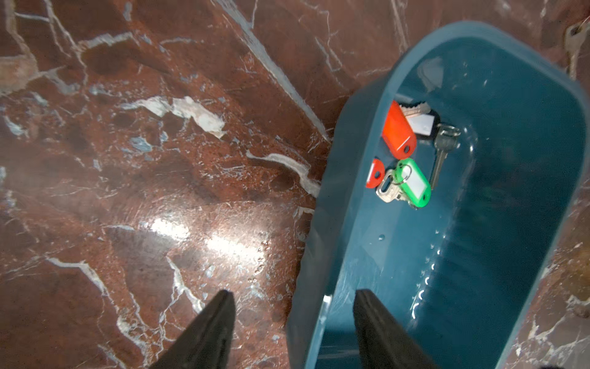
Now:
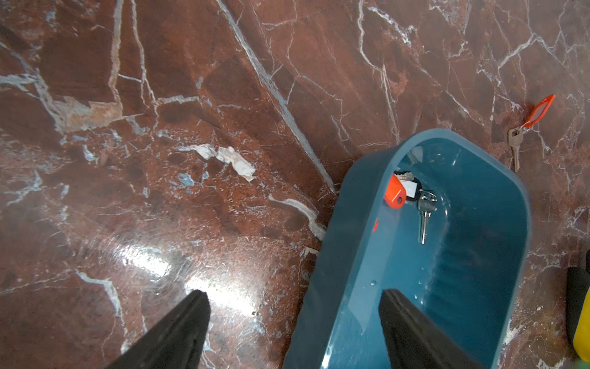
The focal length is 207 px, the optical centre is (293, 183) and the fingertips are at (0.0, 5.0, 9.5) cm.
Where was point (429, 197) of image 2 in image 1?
[450, 132]
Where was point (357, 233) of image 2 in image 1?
[348, 185]
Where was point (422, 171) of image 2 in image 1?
[442, 101]
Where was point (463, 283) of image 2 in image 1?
[489, 227]
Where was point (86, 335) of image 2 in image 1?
[77, 315]
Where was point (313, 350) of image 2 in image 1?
[306, 318]
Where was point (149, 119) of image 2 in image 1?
[75, 72]
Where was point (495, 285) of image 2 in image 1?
[531, 228]
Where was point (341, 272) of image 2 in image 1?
[330, 234]
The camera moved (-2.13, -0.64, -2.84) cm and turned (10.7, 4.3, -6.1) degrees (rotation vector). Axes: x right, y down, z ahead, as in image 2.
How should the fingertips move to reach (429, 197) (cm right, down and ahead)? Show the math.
In image 1: (450, 132)
Lens distortion: small
Corrected for the turn = (450, 132) rotated by (-10.7, -4.3, 6.1) degrees = (426, 188)
Shift in y = 188 − 197 = -9 px, too small to triangulate
Depth ≈ 21.7 cm
Right of the camera ≈ 14.3 cm
Down from the camera ≈ 1.3 cm
Offset = (right, down, depth) − fingertips = (14.3, 1.3, 21.7) − (0.0, 5.0, 9.5) = (14.3, -3.7, 12.2) cm
Between the fingers? no
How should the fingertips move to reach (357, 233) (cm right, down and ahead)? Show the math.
In image 1: (348, 185)
Lens distortion: small
Corrected for the turn = (348, 185) rotated by (-10.7, -4.3, 6.1) degrees = (330, 229)
Shift in x = 330 − 357 = -27 px
Pixels from centre = 330 − 293 = 37 px
Depth = (focal length × move right − pixels from centre × move ahead) / shift = (207 × (-2.13) − 37 × (-2.84)) / (-27) = (-440.91 − (-105.08)) / (-27) = -335.83 / (-27) = 12.4 cm
Right of the camera ≈ 3.8 cm
Down from the camera ≈ 2.8 cm
Offset = (right, down, depth) − fingertips = (3.8, 2.8, 12.4) − (0.0, 5.0, 9.5) = (3.8, -2.2, 2.9) cm
Between the fingers? no
